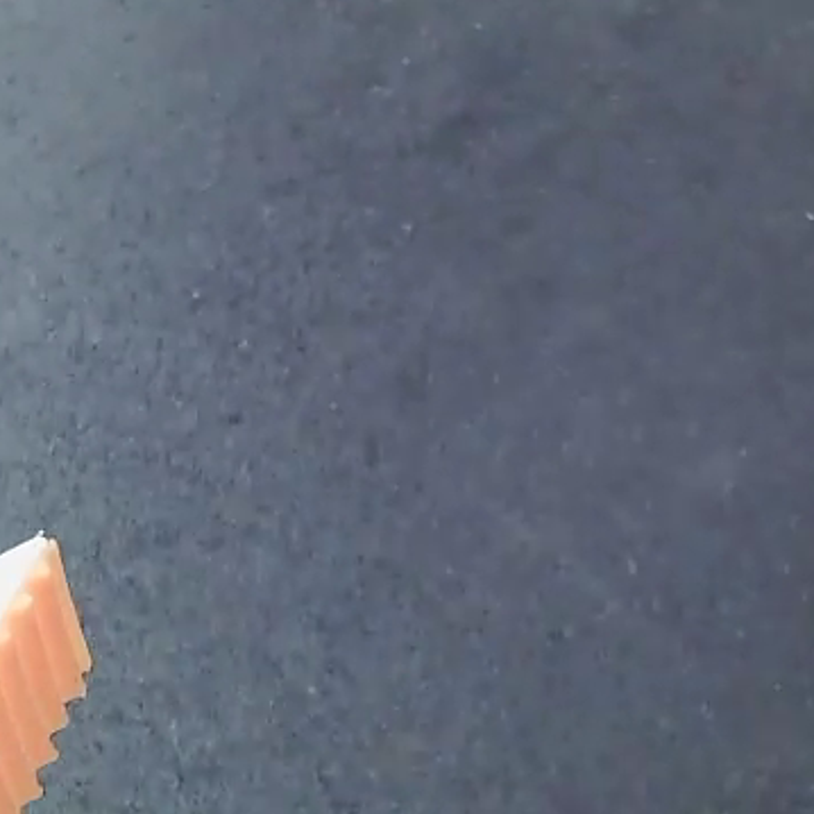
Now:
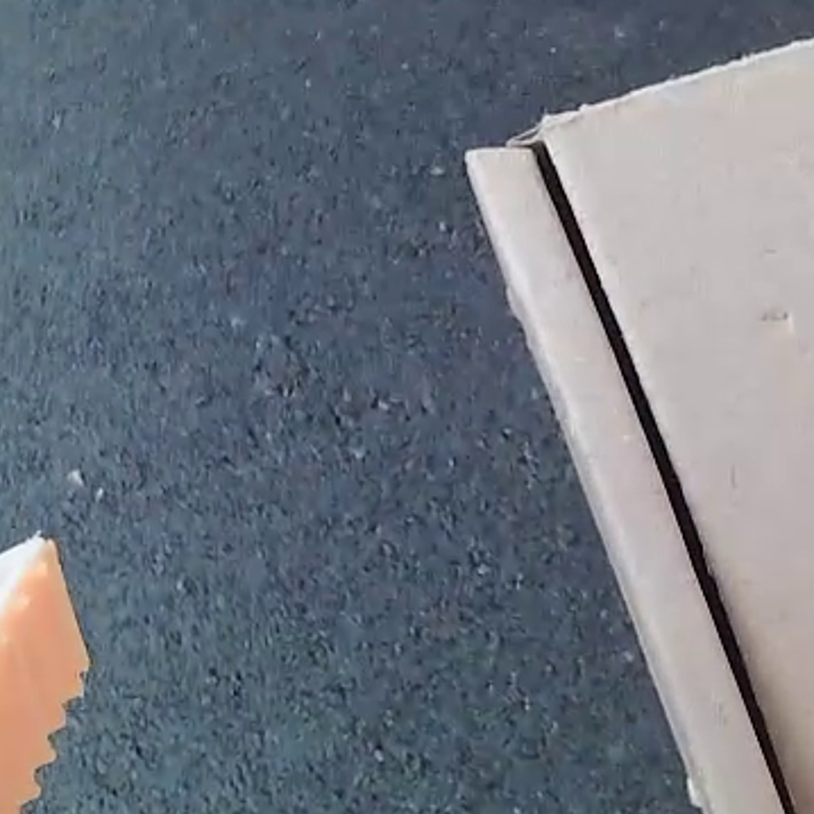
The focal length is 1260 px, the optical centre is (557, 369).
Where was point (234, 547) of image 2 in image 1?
out of view
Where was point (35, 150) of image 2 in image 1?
[722, 656]
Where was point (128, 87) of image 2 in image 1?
[810, 617]
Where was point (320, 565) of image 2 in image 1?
out of view
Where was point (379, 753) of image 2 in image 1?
out of view
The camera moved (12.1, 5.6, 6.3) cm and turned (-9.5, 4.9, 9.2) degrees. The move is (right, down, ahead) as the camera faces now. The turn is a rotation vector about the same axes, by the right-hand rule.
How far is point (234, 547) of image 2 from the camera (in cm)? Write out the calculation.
Match in image 1: out of view, so can't triangulate
Estimated depth ≈ 20.4 cm
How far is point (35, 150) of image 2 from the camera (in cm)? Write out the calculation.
Match in image 1: (722, 656)
Lens distortion: too large to triangulate
Estimated depth ≈ 22.1 cm
